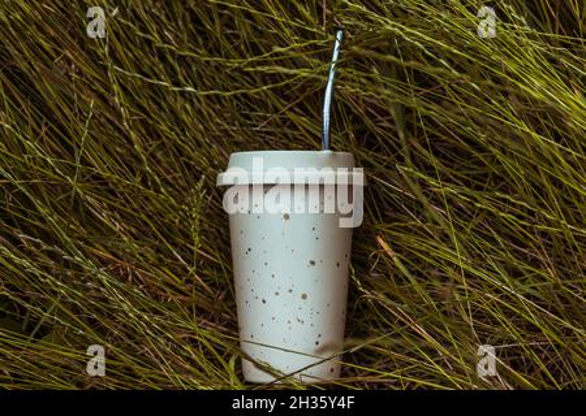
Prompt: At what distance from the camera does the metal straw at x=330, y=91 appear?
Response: 89.5 centimeters.

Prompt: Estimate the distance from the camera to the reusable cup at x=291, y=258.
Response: 87.9 centimeters.

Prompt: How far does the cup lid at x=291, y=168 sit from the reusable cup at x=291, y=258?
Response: 5.7 centimeters.

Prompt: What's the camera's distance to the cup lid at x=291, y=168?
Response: 86.9 centimeters.

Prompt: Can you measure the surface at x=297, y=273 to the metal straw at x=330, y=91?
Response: 11.9 centimeters.

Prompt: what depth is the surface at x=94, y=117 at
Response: 96.1 centimeters.

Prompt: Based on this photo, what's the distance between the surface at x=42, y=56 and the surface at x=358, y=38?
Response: 22.5 centimeters.

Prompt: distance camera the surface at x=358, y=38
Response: 91.4 centimeters.

